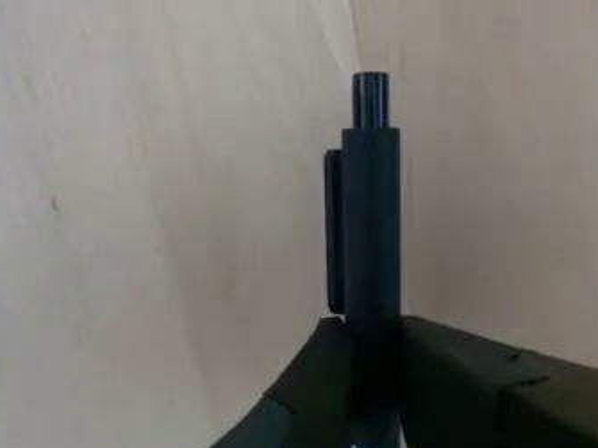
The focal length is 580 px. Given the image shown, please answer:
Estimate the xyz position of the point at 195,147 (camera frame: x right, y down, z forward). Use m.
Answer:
(-0.021, -0.016, 0.123)

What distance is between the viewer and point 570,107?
4.61 inches

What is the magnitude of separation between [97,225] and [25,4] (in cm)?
4.7

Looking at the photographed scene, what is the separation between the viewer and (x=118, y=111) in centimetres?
12.3

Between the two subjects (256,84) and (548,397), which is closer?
(548,397)

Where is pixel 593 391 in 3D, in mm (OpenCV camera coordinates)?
(31, 17, 58)

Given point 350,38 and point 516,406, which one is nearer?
point 516,406

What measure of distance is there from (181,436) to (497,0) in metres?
0.114

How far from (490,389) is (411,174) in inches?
2.45

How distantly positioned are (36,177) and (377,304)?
79mm

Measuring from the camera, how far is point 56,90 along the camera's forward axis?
12.3 centimetres

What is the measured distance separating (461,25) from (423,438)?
79mm

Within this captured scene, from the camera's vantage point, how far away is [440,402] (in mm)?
79

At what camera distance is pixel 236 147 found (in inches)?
4.81

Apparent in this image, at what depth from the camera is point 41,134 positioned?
4.90 inches

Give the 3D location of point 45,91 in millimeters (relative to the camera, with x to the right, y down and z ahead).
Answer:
(-53, -27, 123)

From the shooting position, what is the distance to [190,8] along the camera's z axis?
0.120 meters

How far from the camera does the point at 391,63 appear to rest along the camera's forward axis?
11.8 cm

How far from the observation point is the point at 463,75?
0.118 meters

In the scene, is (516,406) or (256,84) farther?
(256,84)
